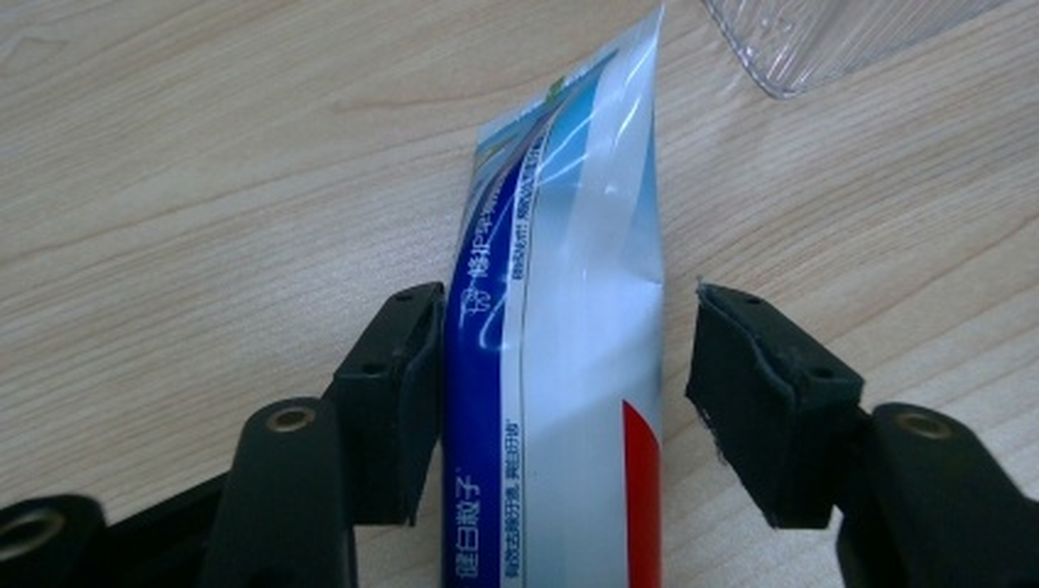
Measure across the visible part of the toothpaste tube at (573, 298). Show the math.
Real span ~ 4.1 cm
Edge pixels: (449, 298), (660, 298)
Span in pixels = 660 - 449 = 211 px
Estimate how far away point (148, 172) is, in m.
0.144
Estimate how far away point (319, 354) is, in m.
0.130
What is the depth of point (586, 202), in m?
0.095
